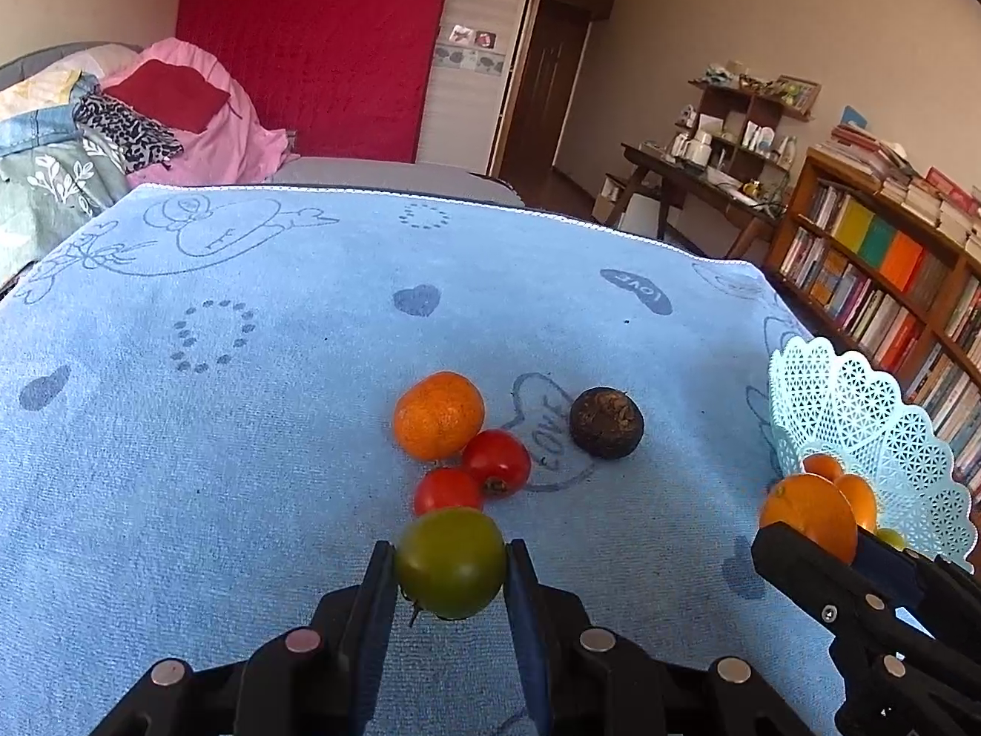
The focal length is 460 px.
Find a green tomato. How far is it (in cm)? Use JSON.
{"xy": [452, 564], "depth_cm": 10.7}
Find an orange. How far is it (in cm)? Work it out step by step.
Pixel: (440, 414)
Edges: (404, 450), (471, 383)
Apparent size = √((471 − 404)² + (450 − 383)²) = 95 px
Actual size ≈ 3.9 cm
Depth = focal length × actual size ÷ apparent size = 460 × 3.9 ÷ 95 = 18.9 cm
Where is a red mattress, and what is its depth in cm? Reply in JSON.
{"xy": [320, 56], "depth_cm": 198.7}
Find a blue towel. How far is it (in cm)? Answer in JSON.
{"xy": [159, 454], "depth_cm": 16.8}
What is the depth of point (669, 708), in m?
0.060
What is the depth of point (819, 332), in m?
1.366
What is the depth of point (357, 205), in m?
0.388
